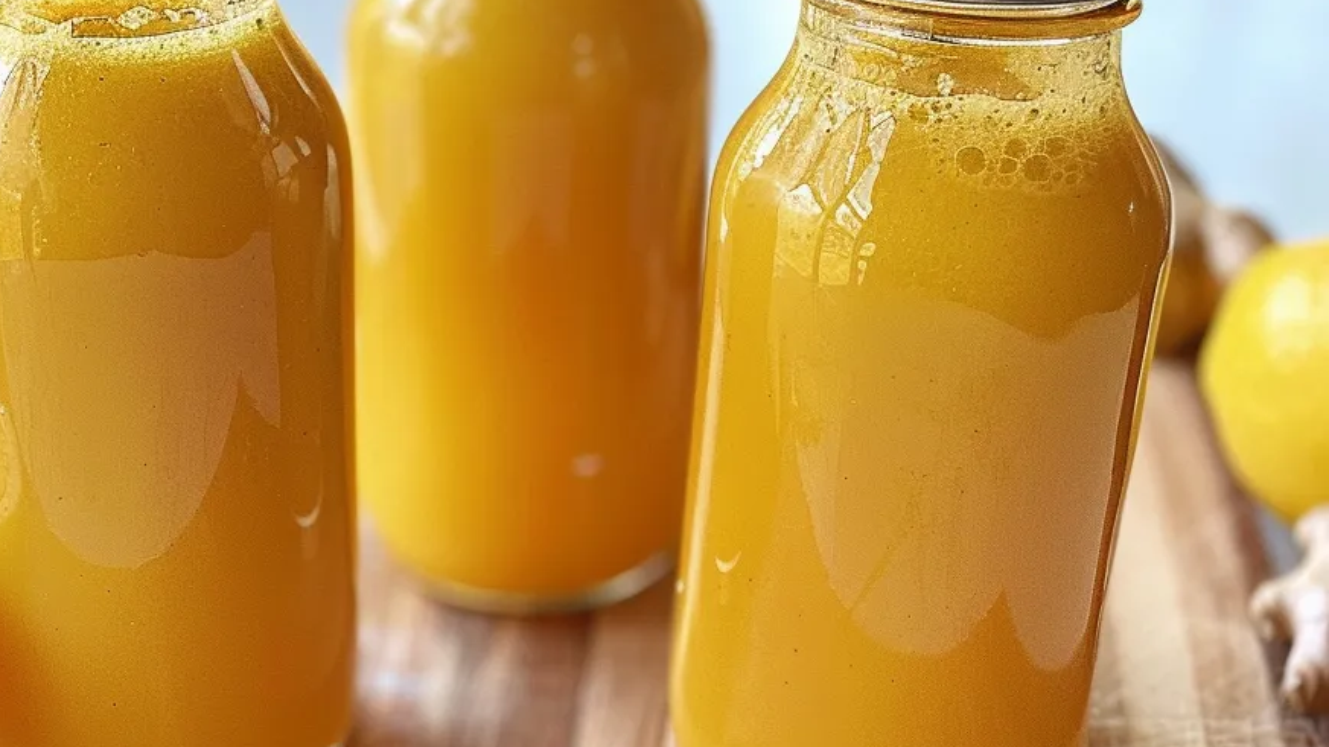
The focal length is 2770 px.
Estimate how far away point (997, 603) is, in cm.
36.8
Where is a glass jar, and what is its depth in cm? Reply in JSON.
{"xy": [921, 346], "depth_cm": 35.4}
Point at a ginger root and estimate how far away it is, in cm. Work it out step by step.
Pixel: (1200, 256)
Opposite edges: (1186, 349), (1188, 169)
Size in pixels = √((1188 - 1186)² + (349 - 169)²) = 180 px
Actual size ≈ 3.3 cm
Depth = focal length × actual size / size in pixels = 2770 × 3.3 / 180 = 50.8 cm
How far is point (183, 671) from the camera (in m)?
0.38
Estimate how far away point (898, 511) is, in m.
0.36
